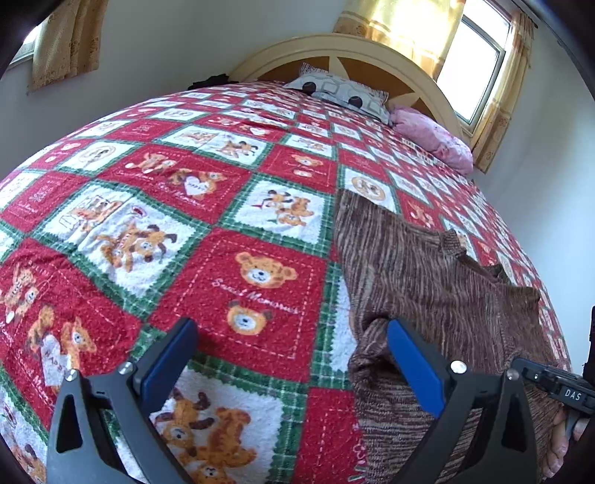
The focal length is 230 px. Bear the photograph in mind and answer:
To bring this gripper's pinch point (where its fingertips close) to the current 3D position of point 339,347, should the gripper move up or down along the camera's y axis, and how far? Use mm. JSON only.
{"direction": "down", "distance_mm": 21}

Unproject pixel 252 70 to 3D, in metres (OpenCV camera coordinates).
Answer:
(-0.263, -1.270, 1.180)

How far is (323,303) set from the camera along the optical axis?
0.14 m

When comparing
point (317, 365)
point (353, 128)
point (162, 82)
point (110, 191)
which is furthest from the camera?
point (162, 82)

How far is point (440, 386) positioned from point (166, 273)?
0.490 ft

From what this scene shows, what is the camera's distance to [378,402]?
0.10 metres

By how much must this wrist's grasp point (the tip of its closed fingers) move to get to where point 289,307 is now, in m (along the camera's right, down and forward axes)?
(-0.001, -0.002, 0.005)

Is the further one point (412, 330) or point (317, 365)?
point (317, 365)

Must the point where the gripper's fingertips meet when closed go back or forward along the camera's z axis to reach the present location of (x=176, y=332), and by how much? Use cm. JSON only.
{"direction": "back", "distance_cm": 4.5}

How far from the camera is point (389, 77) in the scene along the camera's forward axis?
1.06 metres

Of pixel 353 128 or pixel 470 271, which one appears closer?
pixel 470 271

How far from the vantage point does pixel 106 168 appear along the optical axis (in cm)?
17.0

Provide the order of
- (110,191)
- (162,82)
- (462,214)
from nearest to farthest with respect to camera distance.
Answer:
(110,191), (462,214), (162,82)

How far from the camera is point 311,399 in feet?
0.33

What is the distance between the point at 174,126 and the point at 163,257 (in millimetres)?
261

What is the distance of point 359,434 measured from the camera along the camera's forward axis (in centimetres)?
8.8

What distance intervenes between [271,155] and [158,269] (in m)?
0.21

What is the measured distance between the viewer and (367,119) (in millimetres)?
946

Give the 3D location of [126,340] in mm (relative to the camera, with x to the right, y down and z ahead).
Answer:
(-85, 45, 89)

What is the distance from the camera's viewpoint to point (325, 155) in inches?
12.67

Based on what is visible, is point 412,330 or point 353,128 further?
point 353,128

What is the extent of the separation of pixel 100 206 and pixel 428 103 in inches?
69.43

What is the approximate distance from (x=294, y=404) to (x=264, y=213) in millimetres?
149

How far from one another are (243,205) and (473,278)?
263 millimetres

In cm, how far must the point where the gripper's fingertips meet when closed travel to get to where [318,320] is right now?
1.9

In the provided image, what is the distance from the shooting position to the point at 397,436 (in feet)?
0.28

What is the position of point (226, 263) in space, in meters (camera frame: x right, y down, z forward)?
(-0.042, 0.006, 0.147)
